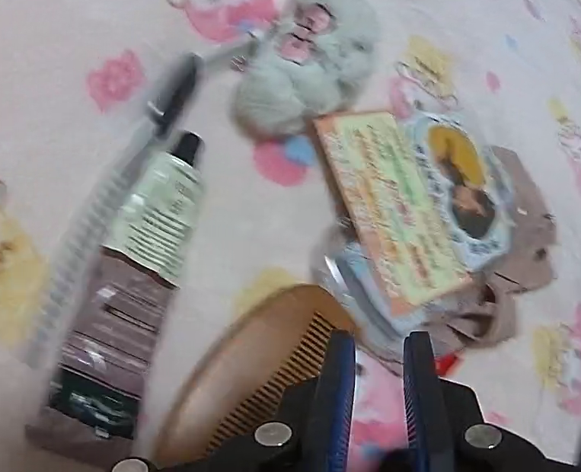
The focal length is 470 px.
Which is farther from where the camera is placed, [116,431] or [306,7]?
[306,7]

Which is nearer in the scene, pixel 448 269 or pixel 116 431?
pixel 116 431

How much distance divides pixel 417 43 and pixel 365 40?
0.287ft

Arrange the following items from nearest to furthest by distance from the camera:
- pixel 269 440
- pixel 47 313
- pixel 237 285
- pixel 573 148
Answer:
pixel 269 440 → pixel 47 313 → pixel 237 285 → pixel 573 148

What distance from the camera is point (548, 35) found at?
39.0 cm

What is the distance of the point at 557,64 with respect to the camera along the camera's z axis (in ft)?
1.231

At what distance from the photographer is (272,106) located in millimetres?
202

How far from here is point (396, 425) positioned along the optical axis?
19.2 centimetres

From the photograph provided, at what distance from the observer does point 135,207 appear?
0.168 metres

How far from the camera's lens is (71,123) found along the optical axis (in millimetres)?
163

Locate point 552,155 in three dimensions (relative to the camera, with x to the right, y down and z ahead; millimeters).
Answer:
(202, -63, 319)

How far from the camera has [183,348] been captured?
17.0 centimetres

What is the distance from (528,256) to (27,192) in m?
0.261

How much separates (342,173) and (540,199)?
6.02 inches

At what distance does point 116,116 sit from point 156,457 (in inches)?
5.09

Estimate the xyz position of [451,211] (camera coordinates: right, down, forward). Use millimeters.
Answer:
(83, -13, 231)

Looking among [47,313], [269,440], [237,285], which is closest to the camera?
[269,440]

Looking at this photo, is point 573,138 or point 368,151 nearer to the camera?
point 368,151

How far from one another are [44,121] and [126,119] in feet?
0.113

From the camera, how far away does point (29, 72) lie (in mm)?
155

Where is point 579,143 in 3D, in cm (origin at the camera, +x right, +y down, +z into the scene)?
(25.0, -8.2, 34.8)

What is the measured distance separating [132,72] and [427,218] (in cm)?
15.4

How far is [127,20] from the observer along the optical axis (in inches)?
7.23
